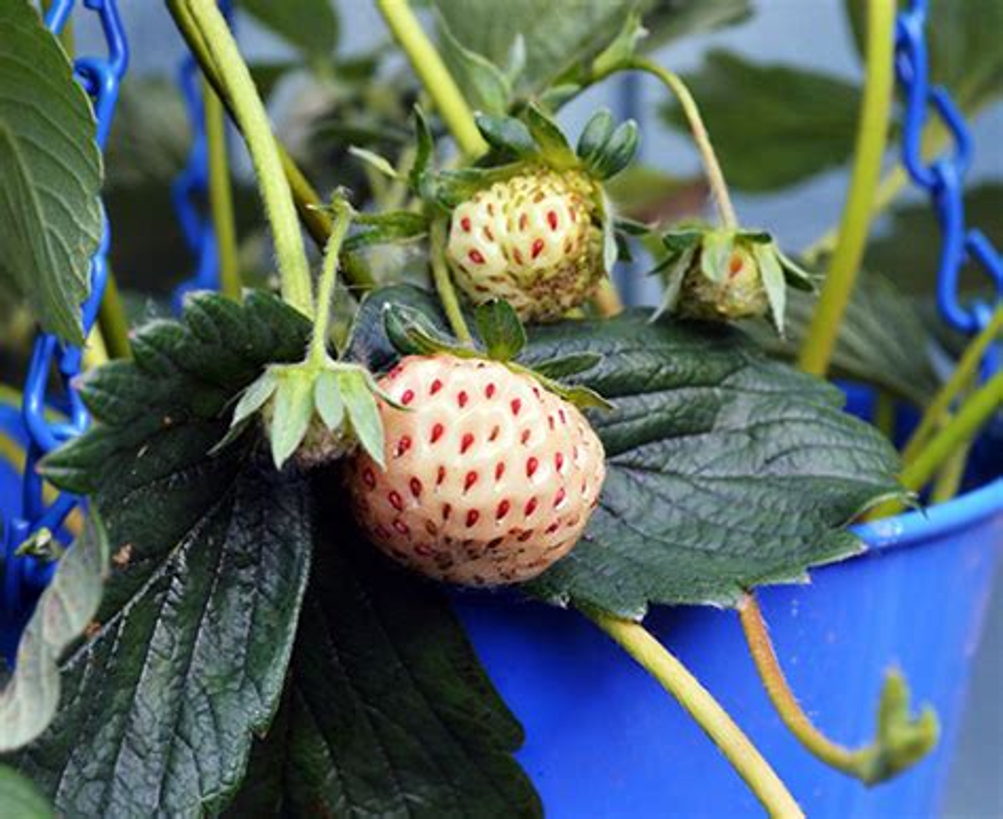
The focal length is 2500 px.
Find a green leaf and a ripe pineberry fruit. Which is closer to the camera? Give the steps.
Green leaf: pixel (707, 468), depth: about 30.8 cm
Ripe pineberry fruit: pixel (477, 472), depth: about 26.4 cm
Comparison: 26.4 < 30.8
Answer: ripe pineberry fruit
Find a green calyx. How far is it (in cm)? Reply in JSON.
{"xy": [491, 348], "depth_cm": 27.6}
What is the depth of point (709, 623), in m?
0.298
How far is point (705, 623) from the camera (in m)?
0.297
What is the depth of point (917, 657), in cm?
33.0
